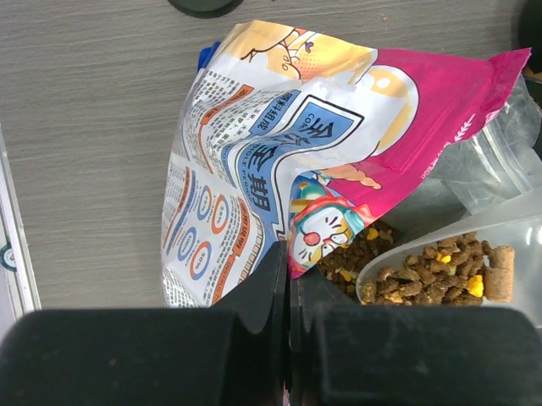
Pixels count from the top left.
- closer: the spot at pixel (x=58, y=298) or the spot at pixel (x=239, y=263): the spot at pixel (x=239, y=263)
- camera depth of the spot at pixel (x=398, y=386): 1.1 inches
- the spot at pixel (x=202, y=204) distance from lens: 7.8 inches
- viewer distance to the glossy pink-and-blue bag at pixel (x=290, y=161): 5.7 inches
- distance camera to the spot at pixel (x=148, y=94): 17.0 inches
- the spot at pixel (x=451, y=112) depth (from camera): 5.5 inches
- Euclidean the glossy pink-and-blue bag at pixel (x=290, y=161)–the spot at pixel (x=58, y=298): 17.8 inches
